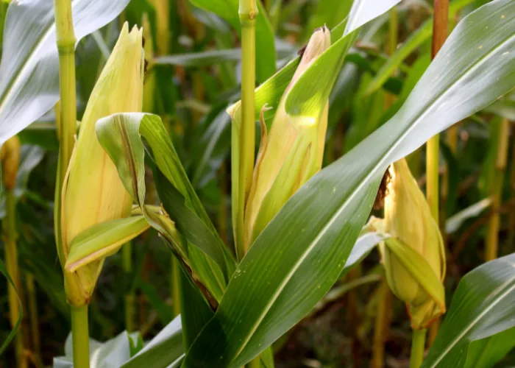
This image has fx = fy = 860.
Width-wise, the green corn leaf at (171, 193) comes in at 0.046 m.
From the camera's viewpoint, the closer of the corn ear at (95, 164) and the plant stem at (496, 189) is the corn ear.
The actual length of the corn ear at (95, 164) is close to 0.246 m.
